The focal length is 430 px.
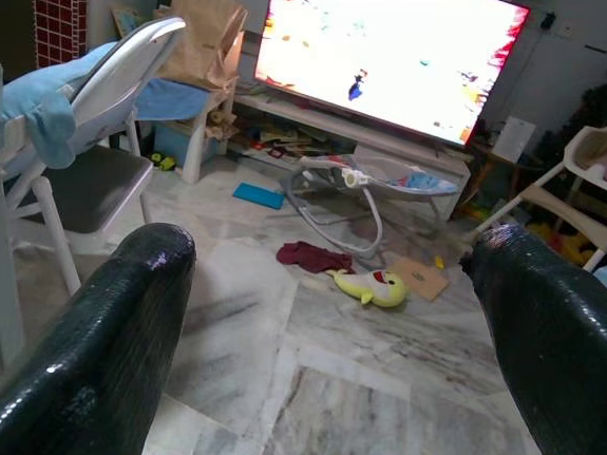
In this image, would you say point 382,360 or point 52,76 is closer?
point 52,76

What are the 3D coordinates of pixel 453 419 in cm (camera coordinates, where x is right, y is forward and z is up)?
(39.2, 112.4, -50.3)

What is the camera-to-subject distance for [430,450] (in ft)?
3.37

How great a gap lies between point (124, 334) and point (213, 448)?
0.96 m

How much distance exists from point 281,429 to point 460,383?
1.876 ft

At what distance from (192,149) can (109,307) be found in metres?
1.78

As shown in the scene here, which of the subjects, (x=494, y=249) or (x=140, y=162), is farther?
(x=140, y=162)

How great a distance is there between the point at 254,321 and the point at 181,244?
1180 millimetres

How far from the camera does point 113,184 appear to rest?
2.979ft

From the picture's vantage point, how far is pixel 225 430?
0.94 m

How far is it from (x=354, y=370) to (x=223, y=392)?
368 millimetres

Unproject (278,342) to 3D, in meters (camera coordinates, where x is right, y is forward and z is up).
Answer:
(-0.071, 1.191, -0.319)

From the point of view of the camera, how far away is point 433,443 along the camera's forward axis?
3.427ft

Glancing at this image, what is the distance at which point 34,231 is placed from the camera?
2.438 ft

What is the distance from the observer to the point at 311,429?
3.260 ft

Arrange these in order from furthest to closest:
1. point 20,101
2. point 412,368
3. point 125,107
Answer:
point 412,368, point 125,107, point 20,101

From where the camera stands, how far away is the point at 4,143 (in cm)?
59.6

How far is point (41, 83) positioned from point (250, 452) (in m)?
0.80

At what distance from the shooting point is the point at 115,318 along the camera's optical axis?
0.06 m

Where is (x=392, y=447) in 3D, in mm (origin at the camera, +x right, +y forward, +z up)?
(208, 1007, -515)

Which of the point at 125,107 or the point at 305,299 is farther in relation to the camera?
the point at 305,299

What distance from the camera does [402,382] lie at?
1185 millimetres

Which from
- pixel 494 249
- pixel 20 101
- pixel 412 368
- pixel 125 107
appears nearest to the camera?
pixel 494 249
